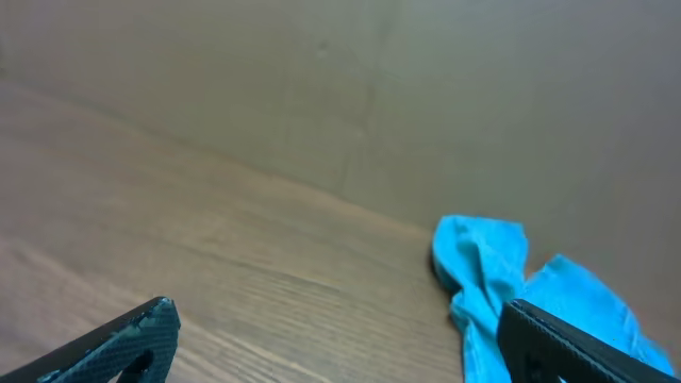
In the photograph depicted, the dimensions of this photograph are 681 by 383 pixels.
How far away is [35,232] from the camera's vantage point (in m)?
0.361

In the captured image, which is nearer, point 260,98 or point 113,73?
point 260,98

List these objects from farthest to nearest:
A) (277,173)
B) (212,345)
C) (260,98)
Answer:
(277,173)
(260,98)
(212,345)

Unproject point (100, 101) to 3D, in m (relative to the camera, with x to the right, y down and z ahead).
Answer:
(-0.497, -0.185, 0.718)

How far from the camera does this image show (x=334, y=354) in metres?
0.324

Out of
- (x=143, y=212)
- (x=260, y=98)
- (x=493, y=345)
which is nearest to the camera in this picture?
(x=493, y=345)

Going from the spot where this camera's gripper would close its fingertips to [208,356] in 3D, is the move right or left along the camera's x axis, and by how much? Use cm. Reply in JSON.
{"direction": "left", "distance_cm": 10.8}

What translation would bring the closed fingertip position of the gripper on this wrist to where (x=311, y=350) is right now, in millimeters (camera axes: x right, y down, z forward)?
(-24, 115, 227)

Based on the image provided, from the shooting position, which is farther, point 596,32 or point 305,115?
point 305,115

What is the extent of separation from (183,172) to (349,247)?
0.993 feet

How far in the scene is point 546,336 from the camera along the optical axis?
7.4 cm

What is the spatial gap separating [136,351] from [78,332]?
0.885ft

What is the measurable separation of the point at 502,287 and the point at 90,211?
0.511m

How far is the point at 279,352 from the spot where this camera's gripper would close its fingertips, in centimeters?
24.8

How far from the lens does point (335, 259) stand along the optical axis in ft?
1.540

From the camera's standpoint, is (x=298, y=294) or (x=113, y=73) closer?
(x=298, y=294)

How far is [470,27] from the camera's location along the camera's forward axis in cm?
50.7

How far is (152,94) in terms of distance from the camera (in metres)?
0.680

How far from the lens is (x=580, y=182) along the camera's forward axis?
0.541 meters

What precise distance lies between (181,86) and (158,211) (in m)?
0.311

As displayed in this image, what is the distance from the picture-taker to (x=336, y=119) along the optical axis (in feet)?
1.986

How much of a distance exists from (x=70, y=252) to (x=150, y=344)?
1.152 feet

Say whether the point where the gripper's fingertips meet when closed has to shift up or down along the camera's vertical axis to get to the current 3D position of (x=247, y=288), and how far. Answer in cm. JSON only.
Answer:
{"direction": "down", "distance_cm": 7.2}

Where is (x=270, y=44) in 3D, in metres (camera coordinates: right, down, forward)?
(-0.114, -0.249, 0.588)

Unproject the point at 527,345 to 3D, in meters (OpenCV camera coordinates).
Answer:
(0.045, 0.037, 0.081)

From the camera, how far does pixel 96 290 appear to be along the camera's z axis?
31.6 centimetres

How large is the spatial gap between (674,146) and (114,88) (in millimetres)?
974
